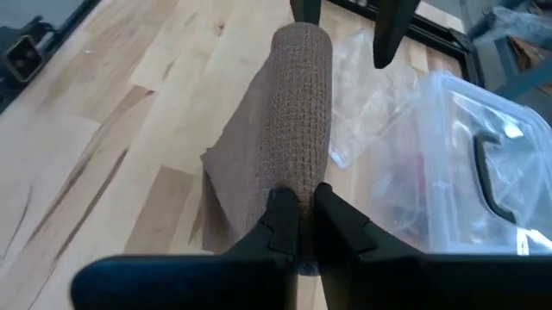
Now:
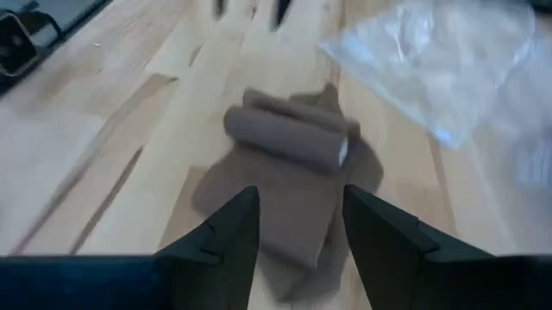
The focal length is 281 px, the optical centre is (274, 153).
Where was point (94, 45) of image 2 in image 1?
[86, 51]
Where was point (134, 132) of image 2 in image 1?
[121, 135]
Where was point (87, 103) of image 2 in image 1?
[84, 108]
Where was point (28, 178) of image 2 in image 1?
[48, 165]
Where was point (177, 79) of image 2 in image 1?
[153, 92]
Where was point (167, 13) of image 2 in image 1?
[148, 22]
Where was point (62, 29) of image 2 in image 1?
[58, 31]
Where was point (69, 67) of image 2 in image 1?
[67, 72]
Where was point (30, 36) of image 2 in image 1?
[36, 46]
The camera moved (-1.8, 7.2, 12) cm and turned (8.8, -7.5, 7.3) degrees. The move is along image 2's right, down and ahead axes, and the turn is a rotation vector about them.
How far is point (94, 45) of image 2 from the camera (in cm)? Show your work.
Same point in image 1: (86, 51)
Lens distortion: small
Without the rotation = (86, 51) rotated by (-8.8, 7.5, -7.3) degrees = (133, 123)
Parallax in y = 123 - 45 = 78 px
Pixels from centre = 123 - 153 = -30 px
Depth = (focal length · move down - pixels from centre · move ahead) / parallax = (281 · 7.2 - (-30) · 12) / 78 = (2023.2 - (-360)) / 78 = 2383.2 / 78 = 30.6 cm
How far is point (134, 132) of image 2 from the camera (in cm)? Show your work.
Same point in image 1: (121, 135)
Lens distortion: small
Without the rotation = (121, 135) rotated by (-8.8, 7.5, -7.3) degrees = (167, 194)
Parallax in y = 194 - 132 = 62 px
Pixels from centre = 194 - 153 = 41 px
Depth = (focal length · move down - pixels from centre · move ahead) / parallax = (281 · 7.2 - 41 · 12) / 62 = (2023.2 - 492) / 62 = 1531.2 / 62 = 24.7 cm
